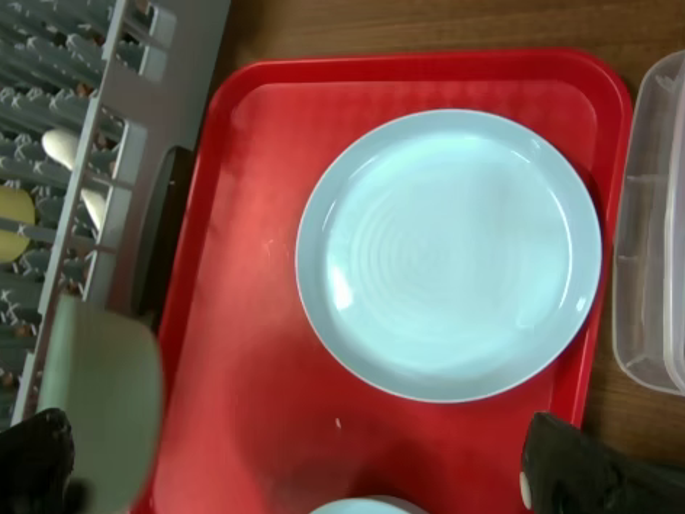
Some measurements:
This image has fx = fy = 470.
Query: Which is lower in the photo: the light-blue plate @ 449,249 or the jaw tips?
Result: the jaw tips
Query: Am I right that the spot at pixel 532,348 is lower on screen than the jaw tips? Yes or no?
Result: no
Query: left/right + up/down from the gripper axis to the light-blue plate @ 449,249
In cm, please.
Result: right: 9.7 cm, down: 5.0 cm
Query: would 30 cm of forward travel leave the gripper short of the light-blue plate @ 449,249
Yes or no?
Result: no
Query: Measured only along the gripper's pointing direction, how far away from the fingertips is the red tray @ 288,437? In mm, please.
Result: about 183 mm
